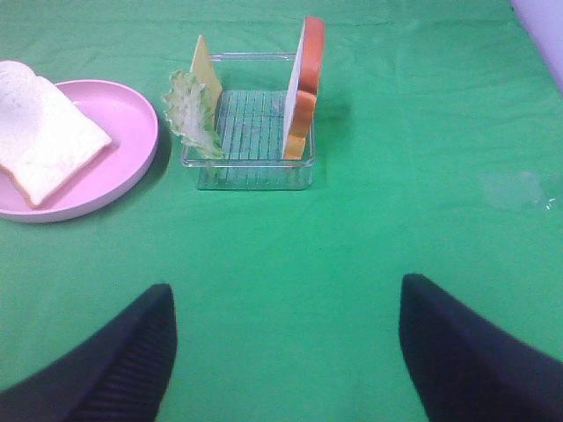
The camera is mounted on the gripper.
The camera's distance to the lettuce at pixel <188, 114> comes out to 44 centimetres.
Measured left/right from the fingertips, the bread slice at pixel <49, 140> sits 24 centimetres to the left.
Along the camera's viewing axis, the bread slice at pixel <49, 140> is 48 centimetres out.
